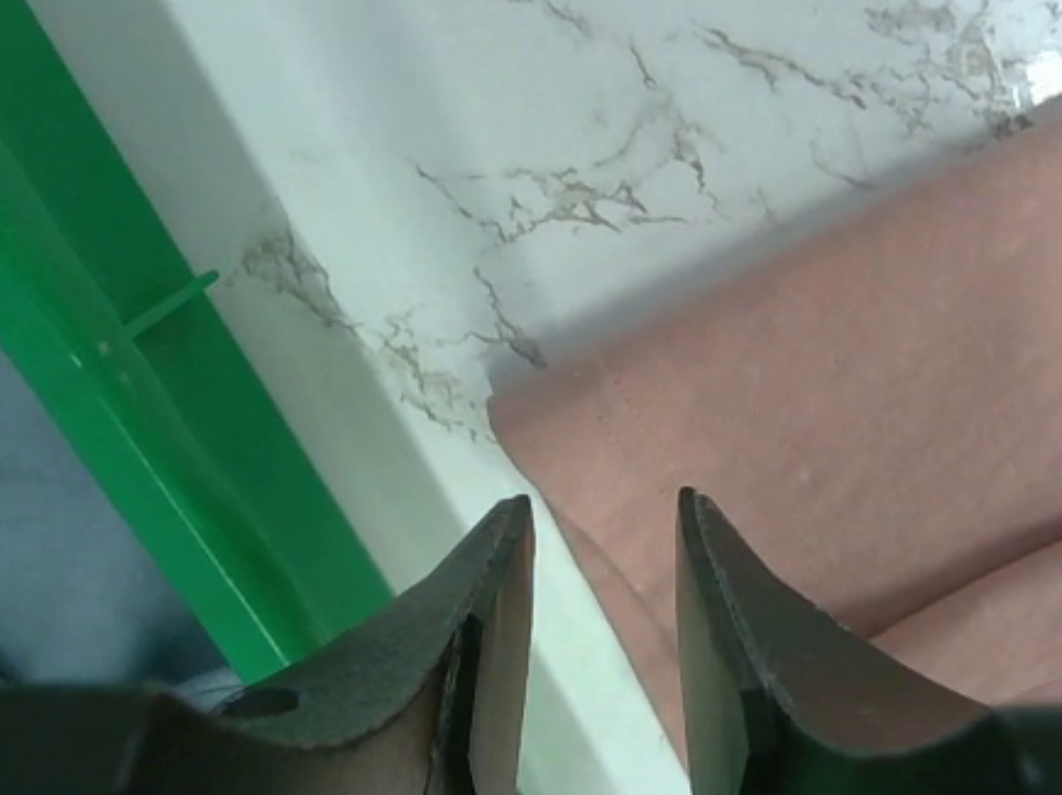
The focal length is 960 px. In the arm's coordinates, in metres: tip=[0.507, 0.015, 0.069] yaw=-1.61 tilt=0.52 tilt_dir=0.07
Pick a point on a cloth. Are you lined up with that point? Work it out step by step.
Cloth: at (1041, 417)
Where the gripper would land: (618, 402)
Offset right in the image ≈ 0.087 m
Offset up in the image ≈ -0.005 m
Image right, in the arm's axes = (cos(yaw), sin(yaw)) = (cos(-1.61), sin(-1.61)) = (-0.039, -0.999)
Image up, in the arm's axes = (-sin(yaw), cos(yaw)) = (0.999, -0.039)
Move = offset right * image right + offset up * image up = 0.087 * (-0.039, -0.999) + (-0.005) * (0.999, -0.039) = (-0.008, -0.087) m
New position = tip + move = (0.507, 0.015) + (-0.008, -0.087) = (0.499, -0.072) m
Length of the move = sqrt((-0.008)^2 + (-0.087)^2) = 0.087 m
Lined up (within 0.02 m)? 0.087 >= 0.02, so no
